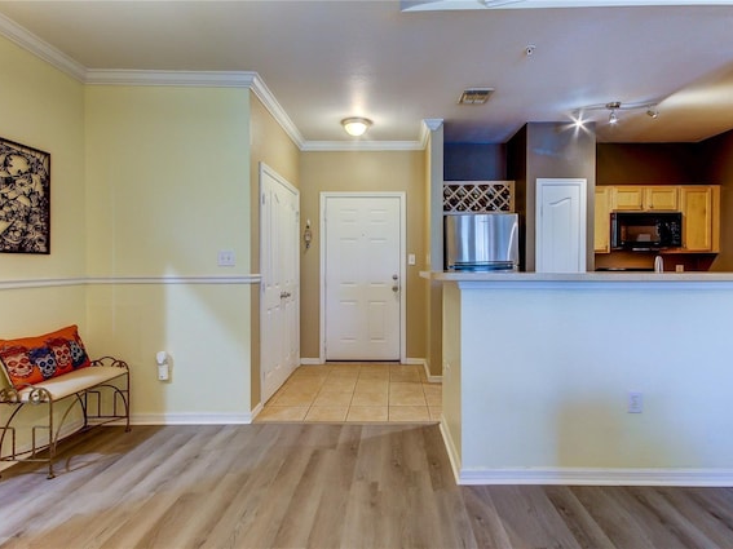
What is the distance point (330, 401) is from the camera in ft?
11.7

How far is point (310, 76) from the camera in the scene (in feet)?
10.1

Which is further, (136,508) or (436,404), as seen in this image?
(436,404)

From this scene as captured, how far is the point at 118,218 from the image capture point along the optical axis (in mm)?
3091

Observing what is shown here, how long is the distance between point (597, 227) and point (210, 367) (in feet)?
13.6

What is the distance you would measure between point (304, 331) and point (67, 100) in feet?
10.0

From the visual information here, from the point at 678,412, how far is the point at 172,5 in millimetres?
3444

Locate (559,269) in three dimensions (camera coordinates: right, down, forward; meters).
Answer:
(1.94, -0.05, 4.12)

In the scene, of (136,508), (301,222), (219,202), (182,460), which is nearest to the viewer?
(136,508)

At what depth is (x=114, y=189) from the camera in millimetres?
3092

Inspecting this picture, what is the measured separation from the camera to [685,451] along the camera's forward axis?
2154mm

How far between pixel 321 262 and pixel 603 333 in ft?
10.9

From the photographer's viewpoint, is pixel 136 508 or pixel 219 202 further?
pixel 219 202

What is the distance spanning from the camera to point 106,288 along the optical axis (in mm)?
3114

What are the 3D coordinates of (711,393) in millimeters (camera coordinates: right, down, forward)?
(1823, 628, 2136)

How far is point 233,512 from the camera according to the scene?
2.00 meters

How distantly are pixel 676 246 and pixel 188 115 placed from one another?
499 centimetres

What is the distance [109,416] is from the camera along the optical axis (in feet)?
10.2

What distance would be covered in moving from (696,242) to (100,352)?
19.2 feet

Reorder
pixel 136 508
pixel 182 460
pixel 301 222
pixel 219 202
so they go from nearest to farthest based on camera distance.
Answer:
1. pixel 136 508
2. pixel 182 460
3. pixel 219 202
4. pixel 301 222

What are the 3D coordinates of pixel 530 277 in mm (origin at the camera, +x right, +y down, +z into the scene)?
(827, 13, 2067)

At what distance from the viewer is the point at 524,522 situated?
1861 mm
